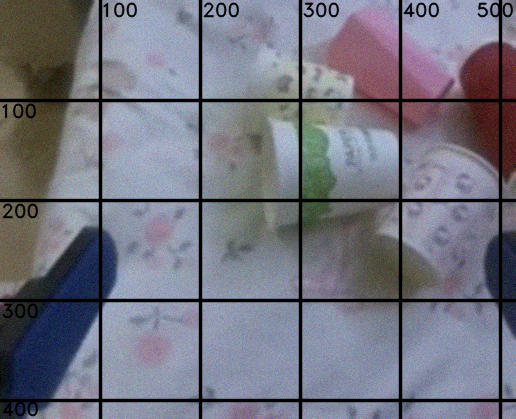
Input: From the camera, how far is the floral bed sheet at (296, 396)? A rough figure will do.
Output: 24 centimetres.
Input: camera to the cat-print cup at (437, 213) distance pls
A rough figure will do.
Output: 24 centimetres.
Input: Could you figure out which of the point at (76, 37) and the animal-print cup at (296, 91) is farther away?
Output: The point at (76, 37).
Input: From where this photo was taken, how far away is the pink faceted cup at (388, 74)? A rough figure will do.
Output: 31 centimetres.
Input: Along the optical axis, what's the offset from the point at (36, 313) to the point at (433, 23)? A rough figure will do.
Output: 32 centimetres.
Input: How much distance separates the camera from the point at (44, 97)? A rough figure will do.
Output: 99 centimetres.
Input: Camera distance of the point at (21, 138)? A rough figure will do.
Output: 94 centimetres.
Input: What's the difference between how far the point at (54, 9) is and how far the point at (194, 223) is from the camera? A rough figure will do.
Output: 44 centimetres.
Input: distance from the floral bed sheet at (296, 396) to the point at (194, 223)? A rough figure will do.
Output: 13 centimetres.
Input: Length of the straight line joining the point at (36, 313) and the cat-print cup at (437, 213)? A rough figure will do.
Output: 22 centimetres.
